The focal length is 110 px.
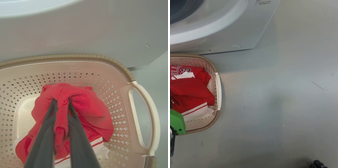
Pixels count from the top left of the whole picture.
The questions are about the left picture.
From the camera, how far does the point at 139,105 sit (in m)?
0.426

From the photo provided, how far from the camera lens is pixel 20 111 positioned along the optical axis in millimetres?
261

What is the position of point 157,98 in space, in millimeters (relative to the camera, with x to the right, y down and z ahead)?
(267, 55, 471)

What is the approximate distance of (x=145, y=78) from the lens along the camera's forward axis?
1.574 ft

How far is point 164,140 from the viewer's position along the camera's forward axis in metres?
0.425

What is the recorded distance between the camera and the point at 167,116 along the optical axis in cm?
46.3

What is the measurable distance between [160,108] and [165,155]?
6.14 inches

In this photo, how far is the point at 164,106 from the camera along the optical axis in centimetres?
47.3

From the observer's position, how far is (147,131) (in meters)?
0.404

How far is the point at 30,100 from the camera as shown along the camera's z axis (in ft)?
0.907

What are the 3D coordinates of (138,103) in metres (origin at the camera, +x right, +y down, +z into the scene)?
(0.184, 0.066, 0.428)
